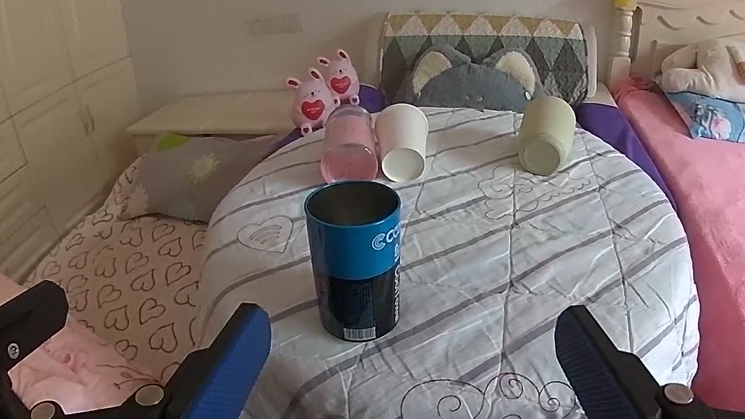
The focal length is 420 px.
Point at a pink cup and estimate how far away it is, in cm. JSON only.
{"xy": [349, 148], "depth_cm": 47.7}
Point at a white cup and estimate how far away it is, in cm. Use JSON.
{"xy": [401, 126], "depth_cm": 51.8}
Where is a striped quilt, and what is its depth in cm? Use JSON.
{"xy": [457, 412], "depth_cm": 26.6}
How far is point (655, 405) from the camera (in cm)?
6.7
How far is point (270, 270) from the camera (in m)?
0.380
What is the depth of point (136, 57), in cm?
175.6
